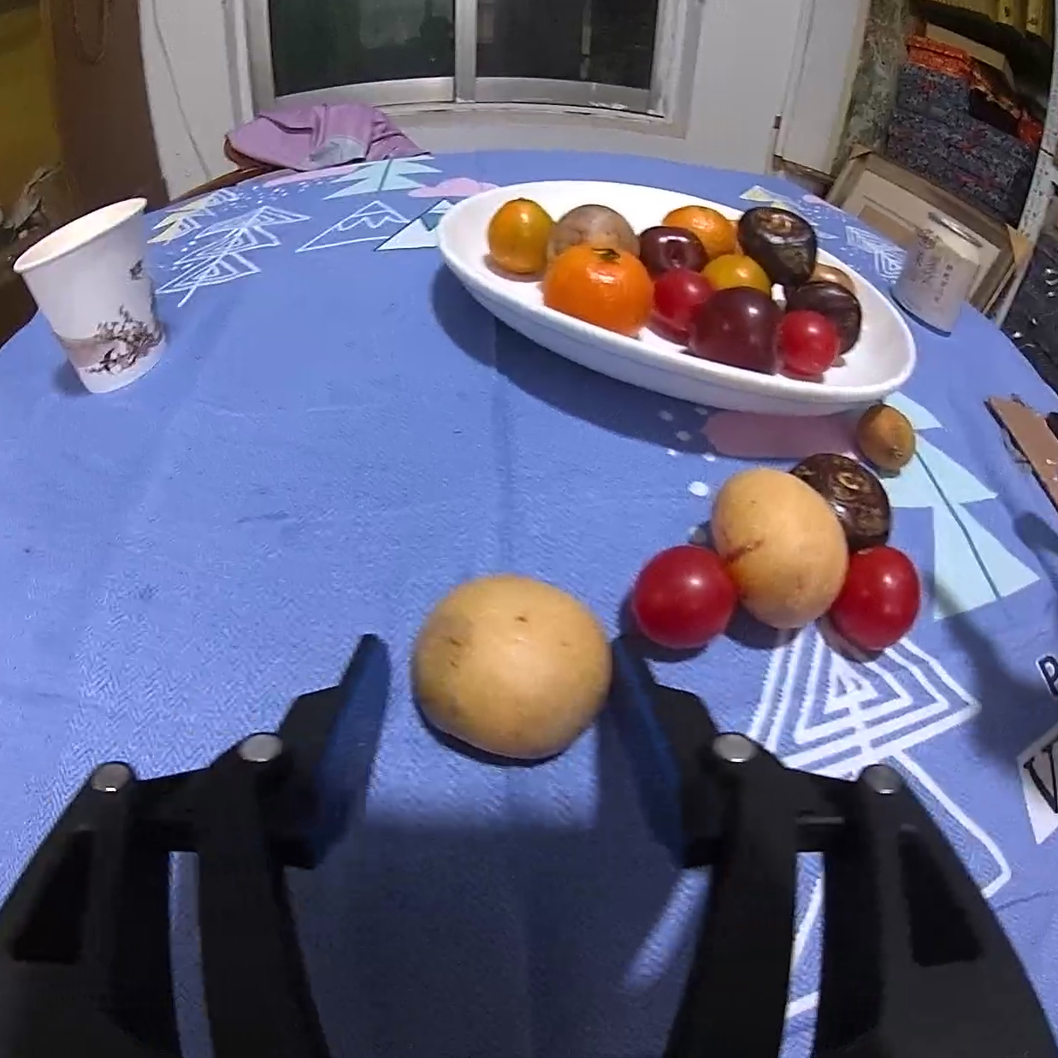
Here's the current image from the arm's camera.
Question: Suppose the gripper picks items starting from the bottom of the frame and working up. Which of the dark brown fruit near (845, 489) or the round tan fruit near (512, 665) does it pick first?
Answer: the round tan fruit

Question: Is the dark brown fruit near (845, 489)'s center x pixel coordinate less than the paper cup near (97, 297)'s?
Answer: no

Question: With x growing to the right, is centre_x minus the dark brown fruit near (845, 489)'s x greater than zero?
Answer: no

Question: A list of the two items meant to run from right to left was accidentally written left to right. Which item heads that mistaken list, the round tan fruit near (512, 665) or the small tan fruit near (884, 437)?
Answer: the round tan fruit

Question: The small tan fruit near (884, 437) would vanish from the frame earliest under a pan in which direction, left or right?
Answer: left

Question: To keep the paper cup near (97, 297) from colliding with the round tan fruit near (512, 665), which sideways direction in the image should it not be moved, left or right?
Answer: right

